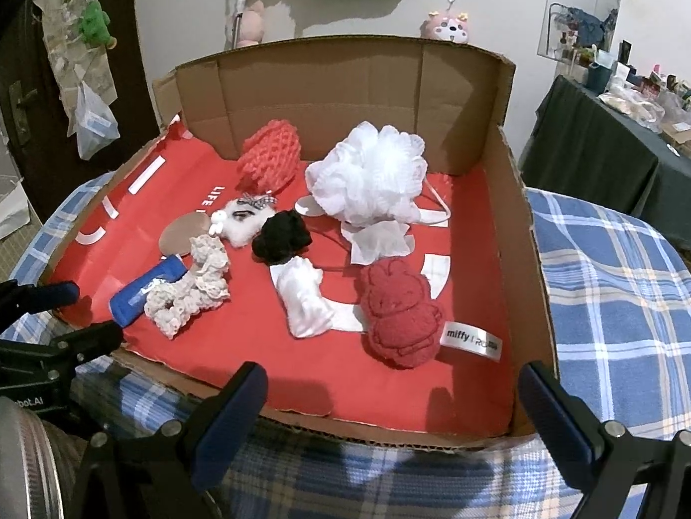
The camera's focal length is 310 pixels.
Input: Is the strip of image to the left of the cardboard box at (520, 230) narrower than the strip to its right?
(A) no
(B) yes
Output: A
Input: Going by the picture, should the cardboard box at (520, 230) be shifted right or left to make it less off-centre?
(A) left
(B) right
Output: A
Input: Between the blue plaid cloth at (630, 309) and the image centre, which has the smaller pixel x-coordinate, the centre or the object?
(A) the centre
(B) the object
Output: A
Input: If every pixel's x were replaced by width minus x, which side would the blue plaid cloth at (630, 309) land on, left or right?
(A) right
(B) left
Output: B
